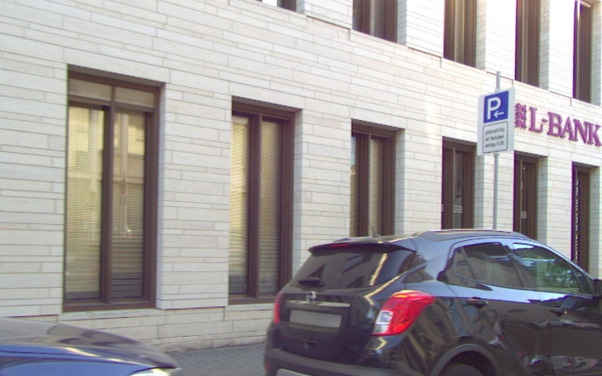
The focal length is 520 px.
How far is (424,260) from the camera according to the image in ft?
13.3

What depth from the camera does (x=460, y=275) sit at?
4050 mm

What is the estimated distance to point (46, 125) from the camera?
601 cm

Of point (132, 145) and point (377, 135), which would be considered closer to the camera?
point (132, 145)

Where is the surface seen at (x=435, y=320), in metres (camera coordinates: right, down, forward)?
(0.92, 0.89, 3.68)

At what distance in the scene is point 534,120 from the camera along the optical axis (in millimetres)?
12903

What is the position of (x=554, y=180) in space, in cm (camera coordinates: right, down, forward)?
(592, -11, 1333)

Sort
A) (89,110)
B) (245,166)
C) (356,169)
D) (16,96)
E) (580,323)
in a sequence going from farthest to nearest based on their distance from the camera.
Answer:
(356,169), (245,166), (89,110), (16,96), (580,323)

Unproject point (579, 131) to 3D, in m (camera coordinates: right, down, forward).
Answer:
(6.70, -1.27, 13.97)

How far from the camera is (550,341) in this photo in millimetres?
4478

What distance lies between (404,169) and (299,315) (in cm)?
643

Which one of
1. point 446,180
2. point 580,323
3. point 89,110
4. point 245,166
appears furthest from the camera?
point 446,180

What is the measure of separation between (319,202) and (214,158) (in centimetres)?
206

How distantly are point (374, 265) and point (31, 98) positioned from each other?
459 centimetres

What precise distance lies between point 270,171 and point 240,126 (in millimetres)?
998

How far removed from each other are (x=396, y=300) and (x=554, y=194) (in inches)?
429

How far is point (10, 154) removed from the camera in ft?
18.7

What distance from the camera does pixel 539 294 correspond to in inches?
177

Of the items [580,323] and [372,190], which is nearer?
[580,323]

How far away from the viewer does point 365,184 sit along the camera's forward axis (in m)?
9.77

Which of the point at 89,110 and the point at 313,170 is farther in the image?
the point at 313,170

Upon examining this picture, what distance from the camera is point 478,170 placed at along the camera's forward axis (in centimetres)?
1156

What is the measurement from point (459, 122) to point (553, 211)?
3.88 m
